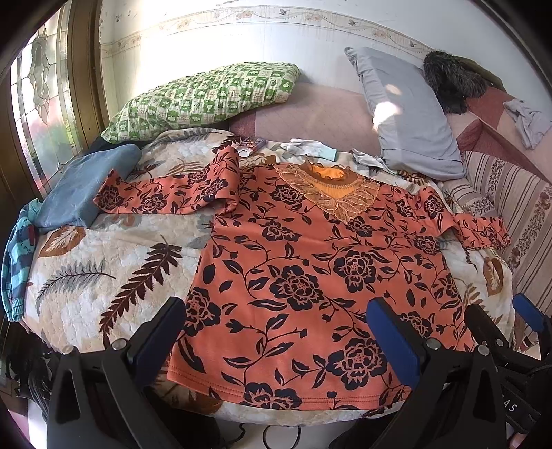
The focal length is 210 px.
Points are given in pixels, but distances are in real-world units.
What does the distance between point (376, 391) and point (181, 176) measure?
0.575 meters

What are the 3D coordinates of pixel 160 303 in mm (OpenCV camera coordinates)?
(-164, 93, 261)

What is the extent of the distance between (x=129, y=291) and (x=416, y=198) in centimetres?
70.6

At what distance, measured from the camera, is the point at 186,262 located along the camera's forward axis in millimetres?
316

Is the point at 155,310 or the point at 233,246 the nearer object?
the point at 155,310

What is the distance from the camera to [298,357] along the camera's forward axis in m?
0.226

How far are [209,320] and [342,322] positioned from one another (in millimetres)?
175

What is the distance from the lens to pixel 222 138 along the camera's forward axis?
23.96 inches

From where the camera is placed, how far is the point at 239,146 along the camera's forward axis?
595 millimetres

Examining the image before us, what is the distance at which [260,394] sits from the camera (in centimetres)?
19.7

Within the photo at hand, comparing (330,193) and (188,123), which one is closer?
(330,193)

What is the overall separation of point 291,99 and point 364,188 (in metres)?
0.396

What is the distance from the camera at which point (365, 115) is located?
0.602 metres

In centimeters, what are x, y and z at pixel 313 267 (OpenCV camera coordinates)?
(5.8, 4.4, 31.5)

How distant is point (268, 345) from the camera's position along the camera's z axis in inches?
9.30

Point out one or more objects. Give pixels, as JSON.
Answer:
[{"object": "leaf-print quilt", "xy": [86, 276]}]

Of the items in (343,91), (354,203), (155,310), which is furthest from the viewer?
(343,91)

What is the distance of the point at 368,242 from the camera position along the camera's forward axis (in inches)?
14.60
